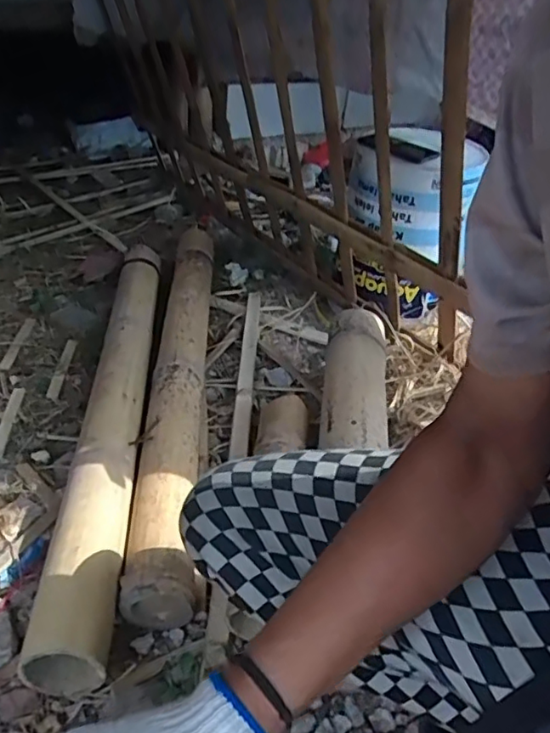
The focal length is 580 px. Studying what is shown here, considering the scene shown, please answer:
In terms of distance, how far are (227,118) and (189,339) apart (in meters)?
1.642

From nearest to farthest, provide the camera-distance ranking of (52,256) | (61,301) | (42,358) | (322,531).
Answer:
(322,531), (42,358), (61,301), (52,256)

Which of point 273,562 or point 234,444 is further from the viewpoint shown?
point 234,444

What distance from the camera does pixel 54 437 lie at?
0.946m

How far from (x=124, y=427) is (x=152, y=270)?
504 mm

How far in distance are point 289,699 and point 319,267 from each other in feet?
4.176

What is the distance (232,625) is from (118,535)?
0.573 ft

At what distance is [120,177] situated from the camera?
2025 millimetres

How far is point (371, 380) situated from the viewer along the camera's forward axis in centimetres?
93.7

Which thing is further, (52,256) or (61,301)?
(52,256)

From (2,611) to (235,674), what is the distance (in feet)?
1.567

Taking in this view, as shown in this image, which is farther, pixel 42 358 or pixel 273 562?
pixel 42 358

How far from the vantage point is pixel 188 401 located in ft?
3.118

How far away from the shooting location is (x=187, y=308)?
1179mm

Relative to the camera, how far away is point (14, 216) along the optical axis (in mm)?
1507

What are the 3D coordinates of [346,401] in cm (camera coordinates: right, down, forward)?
(11.1, 5.4, 90.6)

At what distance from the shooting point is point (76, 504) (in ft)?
2.341

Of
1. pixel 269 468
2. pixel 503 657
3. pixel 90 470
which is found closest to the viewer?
pixel 503 657

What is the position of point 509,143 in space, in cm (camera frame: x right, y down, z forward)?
(11.6, -11.0, 29.2)

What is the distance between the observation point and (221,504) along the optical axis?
526 millimetres

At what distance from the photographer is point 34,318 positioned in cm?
117.0

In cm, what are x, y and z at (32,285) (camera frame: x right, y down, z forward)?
(-52.3, -17.4, 125.7)

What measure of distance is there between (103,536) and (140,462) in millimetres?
142
